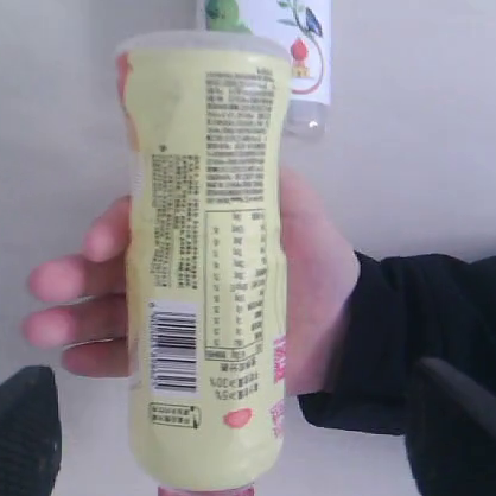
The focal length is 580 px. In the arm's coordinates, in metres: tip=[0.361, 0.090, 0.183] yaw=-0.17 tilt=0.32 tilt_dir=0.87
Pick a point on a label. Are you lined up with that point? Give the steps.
Label: pixel (283, 11)
Spot straight below the gripper: (160, 272)
Offset right in the image ≈ 0.049 m
Offset up in the image ≈ 0.127 m
Image right, in the arm's axes = (cos(yaw), sin(yaw)) = (cos(-0.17), sin(-0.17)) = (0.986, -0.169)
Image up, in the arm's axes = (-sin(yaw), cos(yaw)) = (0.169, 0.986)
Move = offset right × image right + offset up × image up = 0.049 × (0.986, -0.169) + 0.127 × (0.169, 0.986) = (0.070, 0.117) m
New position = tip + move = (0.361, 0.090) + (0.070, 0.117) = (0.431, 0.207) m
Distance to move = √(0.070² + 0.117²) = 0.136 m
Lined up (within 0.02 m)? 0.136 ≥ 0.02, so no
